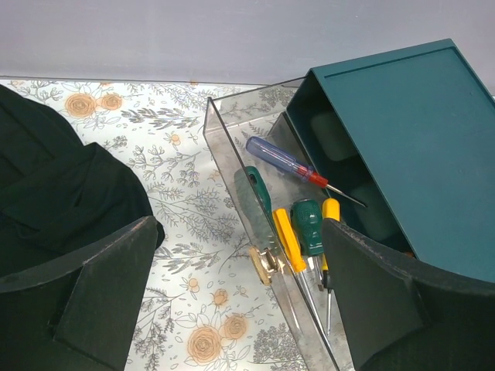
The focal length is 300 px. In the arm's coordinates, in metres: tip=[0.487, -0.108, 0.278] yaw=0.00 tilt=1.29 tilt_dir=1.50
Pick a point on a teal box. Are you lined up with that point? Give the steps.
Teal box: pixel (396, 125)
Going straight down, the gripper lands at: (188, 280)
Error right in the image ~ 0.194 m
Error up in the image ~ 0.150 m
Image right, in the arm's axes = (cos(yaw), sin(yaw)) = (cos(0.00), sin(0.00)) = (1.000, 0.000)
Image up, in the arm's axes = (-sin(yaw), cos(yaw)) = (0.000, 1.000)
Move = error right * image right + error up * image up = 0.194 * (1.000, 0.000) + 0.150 * (0.000, 1.000) = (0.194, 0.150) m
Goal = tip + move = (0.487, -0.108) + (0.194, 0.150) = (0.681, 0.042) m
Length of the move = sqrt(0.194**2 + 0.150**2) = 0.245 m
Lined up (within 0.02 m)? 0.245 >= 0.02, so no
